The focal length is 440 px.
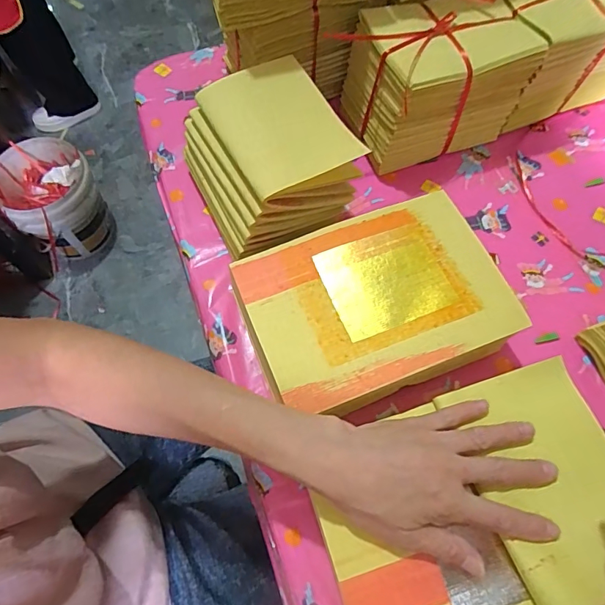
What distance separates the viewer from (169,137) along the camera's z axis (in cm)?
54.0

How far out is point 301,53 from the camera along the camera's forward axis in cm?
49.1

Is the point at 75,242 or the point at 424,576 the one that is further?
the point at 75,242

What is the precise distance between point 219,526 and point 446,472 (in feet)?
1.045

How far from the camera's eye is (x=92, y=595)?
0.328 meters

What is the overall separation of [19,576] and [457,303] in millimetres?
373

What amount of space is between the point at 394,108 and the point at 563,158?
245 millimetres

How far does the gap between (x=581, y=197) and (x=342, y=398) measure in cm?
39.2

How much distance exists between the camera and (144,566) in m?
0.426

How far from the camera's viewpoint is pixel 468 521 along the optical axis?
317mm

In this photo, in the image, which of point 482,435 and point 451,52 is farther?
point 451,52

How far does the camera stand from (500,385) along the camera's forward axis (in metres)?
0.378

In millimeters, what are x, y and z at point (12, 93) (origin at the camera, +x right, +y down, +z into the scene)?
(-1040, -748, 1500)

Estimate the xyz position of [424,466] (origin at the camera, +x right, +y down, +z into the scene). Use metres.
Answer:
(0.085, 0.114, 0.319)

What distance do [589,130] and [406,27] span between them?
11.48 inches

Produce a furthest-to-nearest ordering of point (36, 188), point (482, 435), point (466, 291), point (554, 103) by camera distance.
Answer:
point (36, 188) > point (554, 103) > point (466, 291) > point (482, 435)

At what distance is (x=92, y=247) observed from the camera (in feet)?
4.197

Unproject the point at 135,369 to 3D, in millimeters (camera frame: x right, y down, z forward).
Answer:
(-121, 48, 316)

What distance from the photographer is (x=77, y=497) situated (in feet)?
1.378

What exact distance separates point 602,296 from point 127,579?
54.7cm

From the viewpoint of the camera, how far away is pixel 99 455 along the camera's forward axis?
0.473 meters

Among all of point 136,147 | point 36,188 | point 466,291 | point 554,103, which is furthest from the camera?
point 136,147

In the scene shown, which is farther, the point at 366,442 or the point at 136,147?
the point at 136,147
